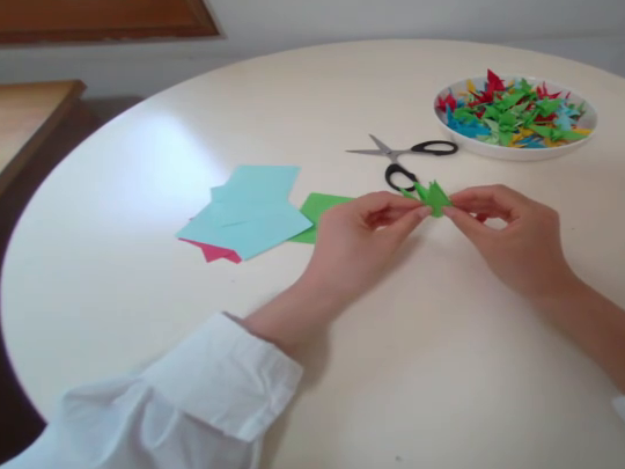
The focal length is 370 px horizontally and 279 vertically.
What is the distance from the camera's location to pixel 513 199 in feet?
0.761

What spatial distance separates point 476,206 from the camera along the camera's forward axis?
26.7 centimetres

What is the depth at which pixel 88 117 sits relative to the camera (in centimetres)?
71.7

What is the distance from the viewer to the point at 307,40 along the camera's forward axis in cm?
72.7

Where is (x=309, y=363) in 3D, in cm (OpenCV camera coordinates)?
(0.2, 10.8, 27.2)

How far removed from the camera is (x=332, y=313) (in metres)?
0.265

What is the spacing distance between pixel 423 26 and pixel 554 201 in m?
0.608

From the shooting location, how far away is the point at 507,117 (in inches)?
13.50

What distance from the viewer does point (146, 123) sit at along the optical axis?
1.743 ft

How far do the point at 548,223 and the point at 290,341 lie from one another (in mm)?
195

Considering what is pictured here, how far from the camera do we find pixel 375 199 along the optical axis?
10.76 inches

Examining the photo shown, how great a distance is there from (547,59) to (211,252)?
642mm

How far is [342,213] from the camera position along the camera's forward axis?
0.266m

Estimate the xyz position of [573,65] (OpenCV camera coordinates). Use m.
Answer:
(0.422, -0.371, 0.478)

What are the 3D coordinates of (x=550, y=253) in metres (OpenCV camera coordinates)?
(0.160, 0.020, 0.227)
